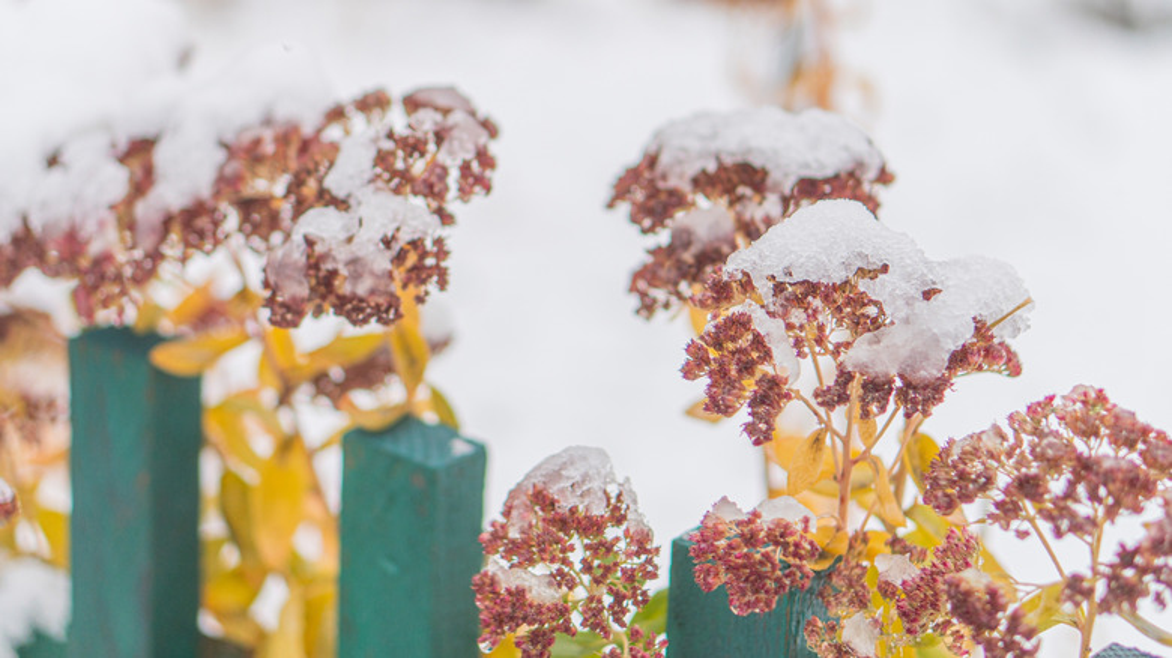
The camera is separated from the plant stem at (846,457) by 44.1 centimeters.
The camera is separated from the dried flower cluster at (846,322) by 41.4 centimeters.
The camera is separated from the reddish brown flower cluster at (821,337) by 41.5 centimeters.
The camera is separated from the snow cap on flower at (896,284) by 41.5 centimeters.
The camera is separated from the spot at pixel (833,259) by 41.2 centimeters.
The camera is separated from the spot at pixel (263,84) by 55.0 centimeters.
